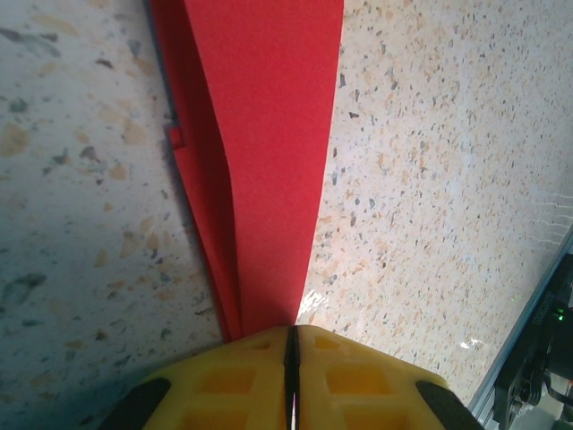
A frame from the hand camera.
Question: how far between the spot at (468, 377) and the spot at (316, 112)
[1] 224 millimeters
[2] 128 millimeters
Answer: [1] 224 millimeters

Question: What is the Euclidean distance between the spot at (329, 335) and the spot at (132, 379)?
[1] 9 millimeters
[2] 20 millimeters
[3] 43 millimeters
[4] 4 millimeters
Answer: [3] 43 millimeters

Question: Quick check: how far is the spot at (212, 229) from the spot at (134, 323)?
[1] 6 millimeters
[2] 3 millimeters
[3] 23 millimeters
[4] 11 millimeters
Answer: [3] 23 millimeters

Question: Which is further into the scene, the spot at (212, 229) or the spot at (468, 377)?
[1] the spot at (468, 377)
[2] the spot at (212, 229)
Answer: [1] the spot at (468, 377)

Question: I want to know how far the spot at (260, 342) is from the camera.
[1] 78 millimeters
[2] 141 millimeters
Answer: [1] 78 millimeters

